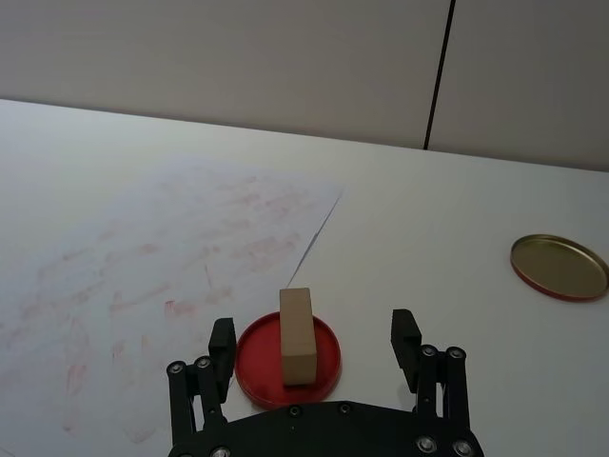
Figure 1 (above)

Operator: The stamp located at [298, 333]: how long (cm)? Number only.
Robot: 5.6
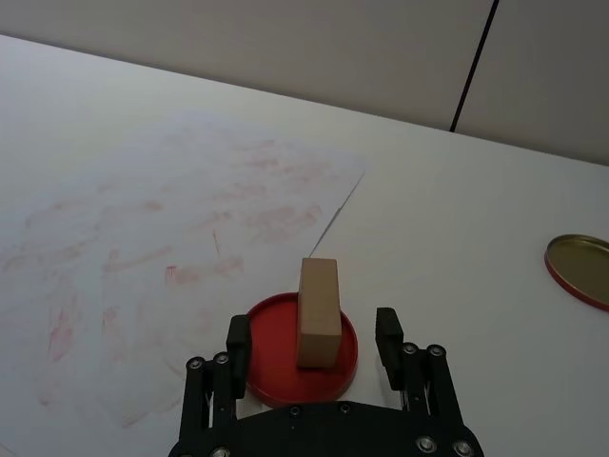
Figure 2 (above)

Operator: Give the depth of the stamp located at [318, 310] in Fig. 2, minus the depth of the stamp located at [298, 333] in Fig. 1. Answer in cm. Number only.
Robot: -2.8
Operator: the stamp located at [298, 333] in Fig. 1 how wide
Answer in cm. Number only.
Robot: 1.8
